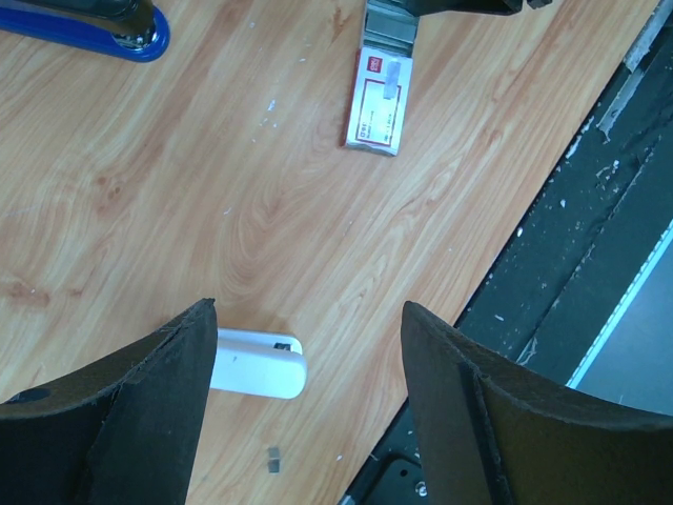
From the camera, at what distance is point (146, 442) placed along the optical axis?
0.268 feet

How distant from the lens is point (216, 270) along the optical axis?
0.321 metres

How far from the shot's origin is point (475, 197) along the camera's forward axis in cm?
36.1

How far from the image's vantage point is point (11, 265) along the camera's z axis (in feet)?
0.947

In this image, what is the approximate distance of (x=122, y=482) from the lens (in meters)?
0.071

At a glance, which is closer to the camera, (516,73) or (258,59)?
(258,59)

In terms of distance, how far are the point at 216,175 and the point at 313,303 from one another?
0.117 m

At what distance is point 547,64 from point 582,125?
5.7cm

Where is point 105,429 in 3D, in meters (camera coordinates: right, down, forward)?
(-0.034, 0.026, 0.065)

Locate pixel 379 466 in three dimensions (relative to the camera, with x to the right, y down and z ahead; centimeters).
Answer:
(3.5, 17.6, 37.4)

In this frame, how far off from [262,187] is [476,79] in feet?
0.595

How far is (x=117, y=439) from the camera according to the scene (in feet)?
0.226

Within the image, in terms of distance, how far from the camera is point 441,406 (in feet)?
0.345

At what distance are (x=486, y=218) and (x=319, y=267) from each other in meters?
0.139

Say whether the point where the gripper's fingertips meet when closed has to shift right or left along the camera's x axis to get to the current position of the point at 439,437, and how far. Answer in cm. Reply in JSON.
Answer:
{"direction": "right", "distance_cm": 3.3}

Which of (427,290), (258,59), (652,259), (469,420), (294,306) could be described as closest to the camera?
(469,420)

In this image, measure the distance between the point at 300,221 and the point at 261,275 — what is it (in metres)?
0.048

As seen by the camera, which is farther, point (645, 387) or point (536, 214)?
point (645, 387)

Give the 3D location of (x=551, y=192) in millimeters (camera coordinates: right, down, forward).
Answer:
(173, -49, 375)

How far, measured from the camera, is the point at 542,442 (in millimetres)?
61

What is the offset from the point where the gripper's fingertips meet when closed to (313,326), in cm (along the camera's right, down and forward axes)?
(-0.8, 3.7, 19.6)

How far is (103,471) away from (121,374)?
22mm

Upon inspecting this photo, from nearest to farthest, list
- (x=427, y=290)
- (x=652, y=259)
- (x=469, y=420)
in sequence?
(x=469, y=420), (x=427, y=290), (x=652, y=259)

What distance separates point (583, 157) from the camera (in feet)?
1.238

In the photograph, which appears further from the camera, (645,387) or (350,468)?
(645,387)

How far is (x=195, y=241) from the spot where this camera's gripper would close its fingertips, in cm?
19.1

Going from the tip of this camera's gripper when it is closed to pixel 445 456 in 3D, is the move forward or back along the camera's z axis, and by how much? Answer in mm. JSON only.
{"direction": "back", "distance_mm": 47}
